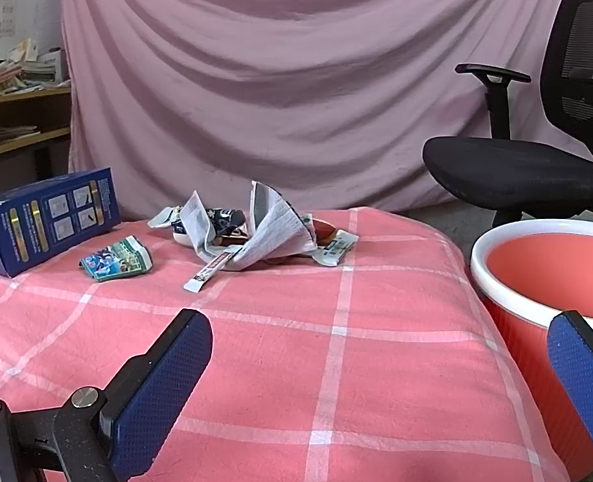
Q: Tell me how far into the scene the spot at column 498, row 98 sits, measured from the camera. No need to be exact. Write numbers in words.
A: Ninety-six centimetres
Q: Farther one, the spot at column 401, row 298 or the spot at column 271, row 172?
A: The spot at column 271, row 172
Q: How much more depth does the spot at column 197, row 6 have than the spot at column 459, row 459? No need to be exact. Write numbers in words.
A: Ninety-three centimetres
